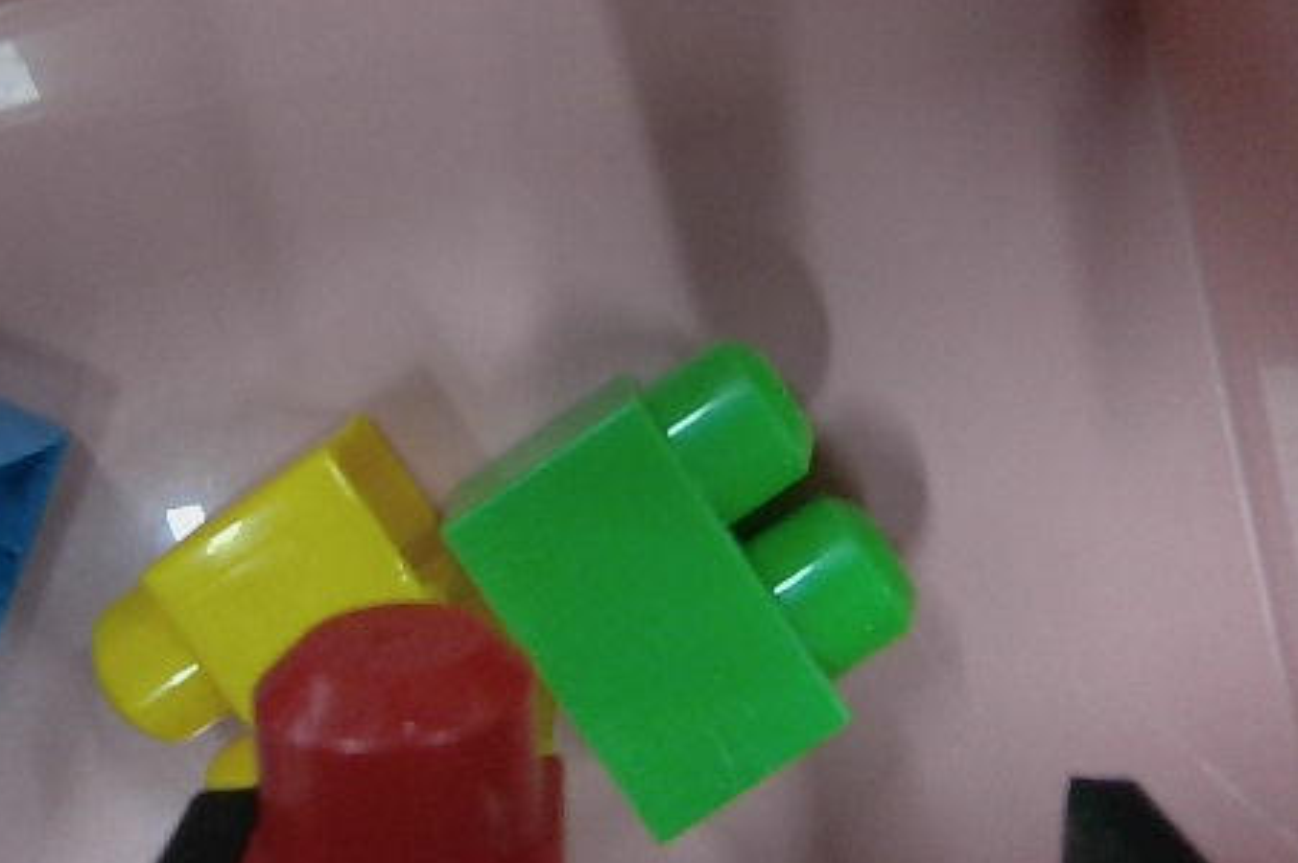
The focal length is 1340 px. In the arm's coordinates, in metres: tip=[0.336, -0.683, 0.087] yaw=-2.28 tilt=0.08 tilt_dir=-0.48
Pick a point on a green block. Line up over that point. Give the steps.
Green block: at (689, 642)
Going straight down, the gripper lands at: (640, 683)
Error right in the picture: about 0.008 m
Error up in the picture: about 0.006 m
Picture right, in the arm's axes = (cos(yaw), sin(yaw)) = (cos(-2.28), sin(-2.28)) = (-0.651, -0.759)
Picture up, in the arm's axes = (-sin(yaw), cos(yaw)) = (0.759, -0.651)
Move = error right * picture right + error up * picture up = 0.008 * (-0.651, -0.759) + 0.006 * (0.759, -0.651) = (-0.001, -0.010) m
Goal = tip + move = (0.336, -0.683) + (-0.001, -0.010) = (0.335, -0.693) m
Length of the move = sqrt((-0.001)^2 + (-0.010)^2) = 0.010 m
Lined up before moving (within 0.02 m)? 0.010 < 0.02, so yes
